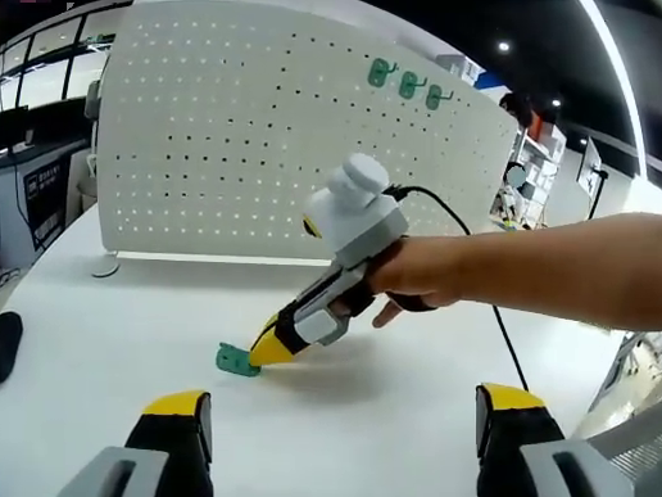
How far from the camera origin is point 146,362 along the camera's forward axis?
0.652 feet

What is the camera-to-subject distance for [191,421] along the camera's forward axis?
0.070 m

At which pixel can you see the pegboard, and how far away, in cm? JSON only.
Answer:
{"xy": [241, 132], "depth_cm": 31.1}

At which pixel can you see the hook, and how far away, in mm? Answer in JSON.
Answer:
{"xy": [234, 361], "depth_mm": 229}

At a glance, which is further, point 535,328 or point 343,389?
point 535,328

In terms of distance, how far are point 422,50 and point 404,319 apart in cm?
336.8

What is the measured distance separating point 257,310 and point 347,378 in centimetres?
13.6

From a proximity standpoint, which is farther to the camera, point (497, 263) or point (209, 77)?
point (209, 77)

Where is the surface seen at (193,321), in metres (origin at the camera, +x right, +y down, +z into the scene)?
(-0.155, 0.079, 0.267)

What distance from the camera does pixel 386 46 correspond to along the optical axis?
0.301m

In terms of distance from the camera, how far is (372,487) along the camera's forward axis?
0.147m

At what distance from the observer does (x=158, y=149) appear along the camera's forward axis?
0.281 meters

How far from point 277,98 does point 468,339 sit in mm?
426

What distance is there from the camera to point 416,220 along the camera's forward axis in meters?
0.467

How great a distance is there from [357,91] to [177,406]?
1.255 feet

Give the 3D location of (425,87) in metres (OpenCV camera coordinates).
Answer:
(0.142, -0.251, 0.349)

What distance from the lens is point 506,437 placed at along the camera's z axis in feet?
0.189

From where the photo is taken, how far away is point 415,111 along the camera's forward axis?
364mm

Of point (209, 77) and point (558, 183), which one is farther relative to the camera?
point (558, 183)
